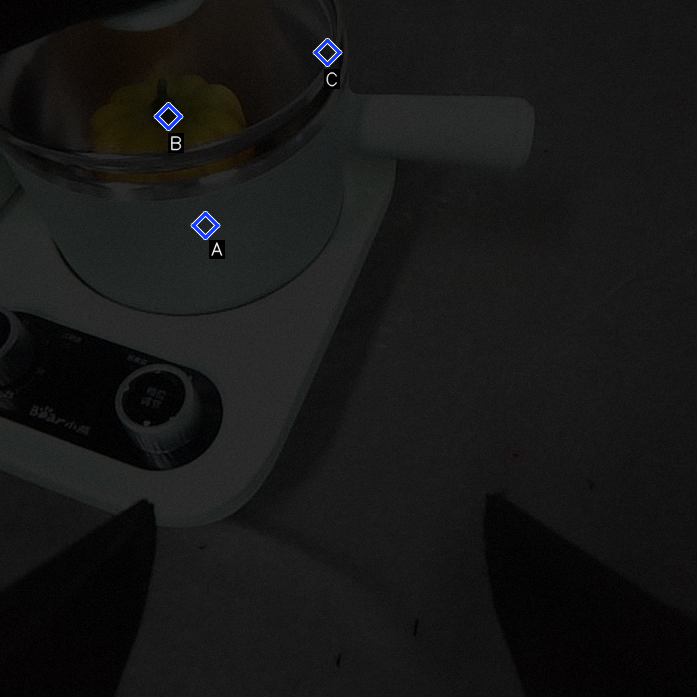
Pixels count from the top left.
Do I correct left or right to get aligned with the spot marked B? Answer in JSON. {"answer": "left"}
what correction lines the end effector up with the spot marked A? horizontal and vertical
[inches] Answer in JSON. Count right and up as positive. {"right_in": -1.8, "up_in": 0.9}
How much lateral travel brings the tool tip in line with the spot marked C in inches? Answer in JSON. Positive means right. {"right_in": 0.2}
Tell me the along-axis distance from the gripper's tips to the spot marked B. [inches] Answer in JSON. {"answer_in": 9.3}
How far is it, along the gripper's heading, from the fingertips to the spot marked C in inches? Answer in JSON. {"answer_in": 8.6}
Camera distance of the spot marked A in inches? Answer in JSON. {"answer_in": 10.8}
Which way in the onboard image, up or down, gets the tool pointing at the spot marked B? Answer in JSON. {"answer": "up"}
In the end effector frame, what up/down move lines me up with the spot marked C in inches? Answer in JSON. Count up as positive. {"up_in": 3.5}
